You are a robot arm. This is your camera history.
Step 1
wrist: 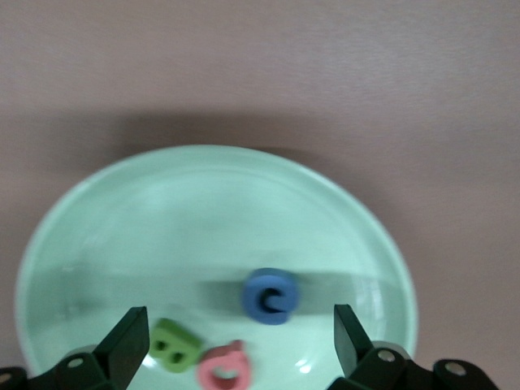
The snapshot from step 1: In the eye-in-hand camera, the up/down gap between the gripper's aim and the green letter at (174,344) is 27 millimetres down.
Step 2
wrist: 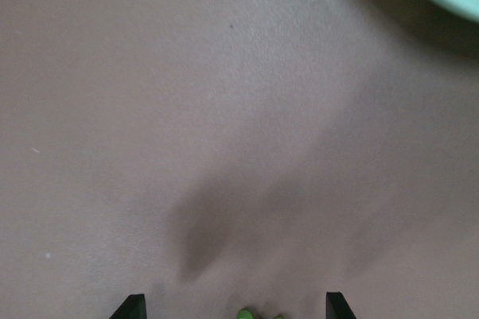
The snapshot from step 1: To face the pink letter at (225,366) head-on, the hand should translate 10 millimetres to the left and 42 millimetres down.
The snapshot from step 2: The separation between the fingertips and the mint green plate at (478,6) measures 173 millimetres.
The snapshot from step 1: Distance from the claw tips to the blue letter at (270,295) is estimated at 17 millimetres.
